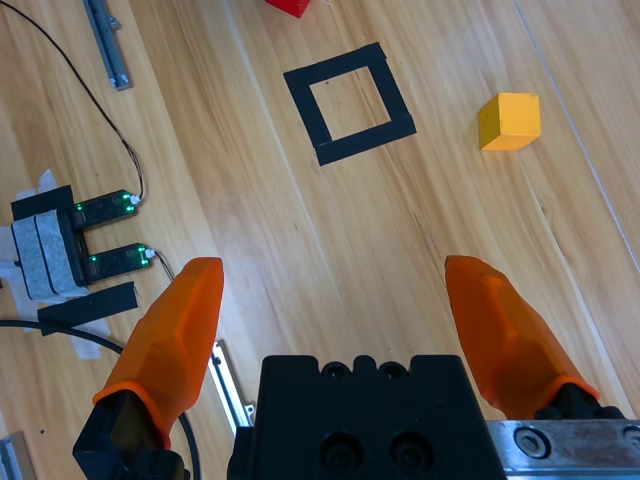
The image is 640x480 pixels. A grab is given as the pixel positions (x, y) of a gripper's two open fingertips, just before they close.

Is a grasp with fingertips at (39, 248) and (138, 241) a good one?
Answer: No

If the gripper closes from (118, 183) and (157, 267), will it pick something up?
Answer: No

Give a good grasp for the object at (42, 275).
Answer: [[76, 200], [104, 292]]

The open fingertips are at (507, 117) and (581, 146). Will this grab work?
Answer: No

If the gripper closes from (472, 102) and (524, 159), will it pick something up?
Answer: Yes

